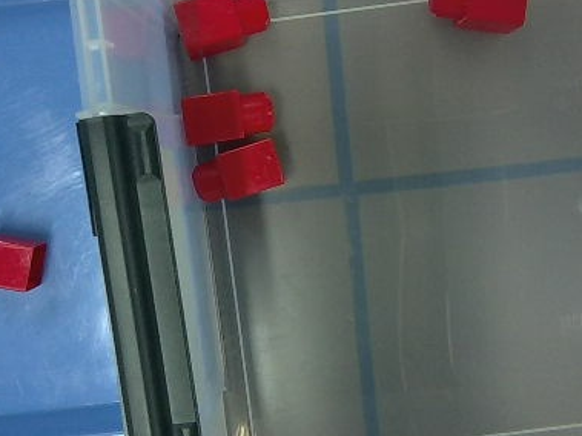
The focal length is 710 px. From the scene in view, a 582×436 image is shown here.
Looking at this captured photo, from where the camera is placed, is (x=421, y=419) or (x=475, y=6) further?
(x=421, y=419)

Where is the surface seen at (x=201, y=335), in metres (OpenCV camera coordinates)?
(-0.058, 0.076, 0.458)

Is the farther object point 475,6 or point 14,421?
point 14,421

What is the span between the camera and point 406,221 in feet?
1.617

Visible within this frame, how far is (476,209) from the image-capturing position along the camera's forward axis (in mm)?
494

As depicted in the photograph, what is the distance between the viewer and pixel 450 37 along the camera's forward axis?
0.485m

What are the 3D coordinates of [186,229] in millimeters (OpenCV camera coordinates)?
(-66, 7, 446)

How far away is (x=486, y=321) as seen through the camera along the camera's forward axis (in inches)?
19.68

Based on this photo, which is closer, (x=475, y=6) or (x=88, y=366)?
(x=475, y=6)

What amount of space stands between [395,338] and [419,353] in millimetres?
20

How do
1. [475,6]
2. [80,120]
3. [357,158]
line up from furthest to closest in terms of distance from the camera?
[357,158]
[475,6]
[80,120]

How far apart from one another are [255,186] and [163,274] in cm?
14.2

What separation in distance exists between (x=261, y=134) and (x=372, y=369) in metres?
0.180

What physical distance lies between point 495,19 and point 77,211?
0.302 m

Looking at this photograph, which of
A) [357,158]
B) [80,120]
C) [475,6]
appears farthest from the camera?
[357,158]

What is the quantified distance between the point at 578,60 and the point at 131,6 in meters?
0.302

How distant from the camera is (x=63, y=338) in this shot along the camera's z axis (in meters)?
0.492

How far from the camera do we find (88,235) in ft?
1.597

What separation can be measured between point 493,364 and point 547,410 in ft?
0.164

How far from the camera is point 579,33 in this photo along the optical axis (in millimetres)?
488

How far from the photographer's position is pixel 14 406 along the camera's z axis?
0.494m

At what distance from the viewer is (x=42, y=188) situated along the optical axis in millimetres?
484

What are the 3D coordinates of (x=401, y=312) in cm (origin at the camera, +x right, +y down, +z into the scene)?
(7.6, 6.5, 49.7)
